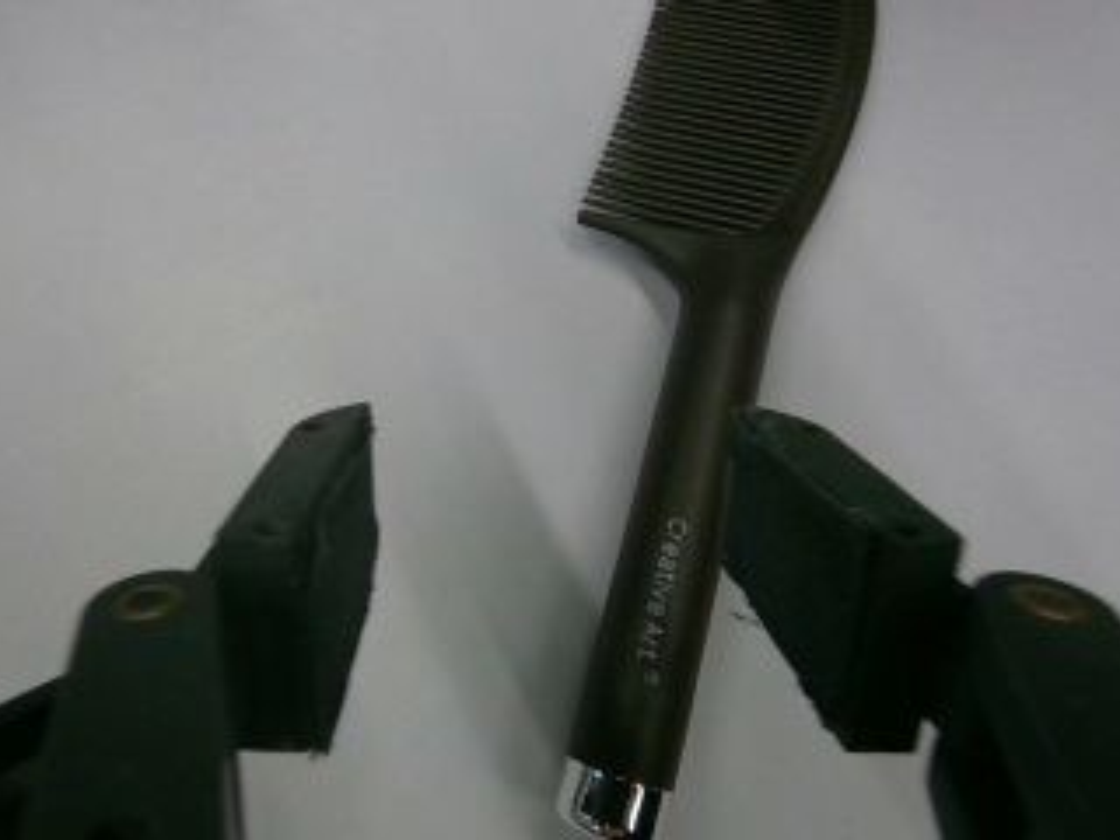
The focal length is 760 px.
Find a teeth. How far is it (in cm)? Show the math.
Pixel: (740, 85)
Edges: (634, 74), (825, 144)
Span in the image = sqrt((825 - 634)**2 + (144 - 74)**2) = 203 px
Physical span ~ 4.6 cm
Distance from the camera = focal length * physical span / span in the image = 760 * 4.6 / 203 = 17.2 cm
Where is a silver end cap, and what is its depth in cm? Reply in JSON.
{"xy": [610, 806], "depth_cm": 12.8}
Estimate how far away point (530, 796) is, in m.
0.141
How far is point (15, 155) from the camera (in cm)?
17.9
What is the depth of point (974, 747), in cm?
6.2
